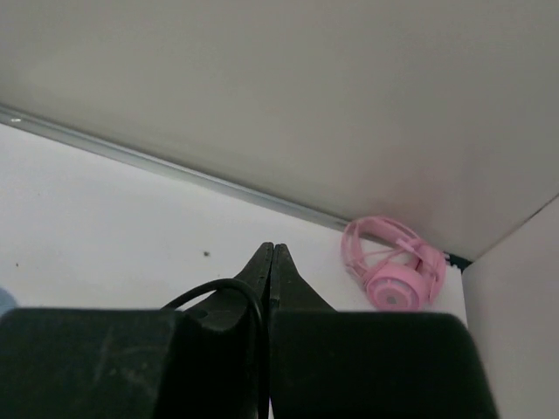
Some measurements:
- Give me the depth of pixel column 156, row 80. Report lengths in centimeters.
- The camera is separated from pixel column 156, row 80 by 60.3 cm.
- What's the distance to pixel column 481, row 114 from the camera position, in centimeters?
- In camera coordinates, pixel column 481, row 114 has a depth of 50.9 cm.
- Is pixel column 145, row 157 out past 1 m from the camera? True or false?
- false
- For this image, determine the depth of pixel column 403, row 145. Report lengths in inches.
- The estimated depth of pixel column 403, row 145 from the camera is 23.0 in.
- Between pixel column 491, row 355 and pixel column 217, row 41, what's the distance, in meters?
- A straight line from pixel column 491, row 355 to pixel column 217, row 41 would be 0.711 m long.
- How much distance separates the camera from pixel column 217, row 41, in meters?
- From the viewpoint of this photo, pixel column 217, row 41 is 0.521 m away.
